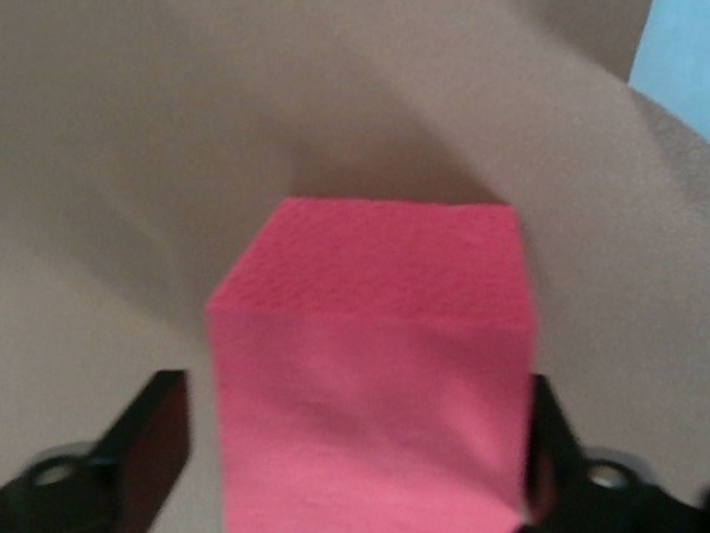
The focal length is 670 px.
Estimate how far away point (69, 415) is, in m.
0.205
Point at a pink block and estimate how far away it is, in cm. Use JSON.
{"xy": [373, 324], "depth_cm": 11.7}
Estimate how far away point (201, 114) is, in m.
0.171
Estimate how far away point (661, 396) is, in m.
0.184
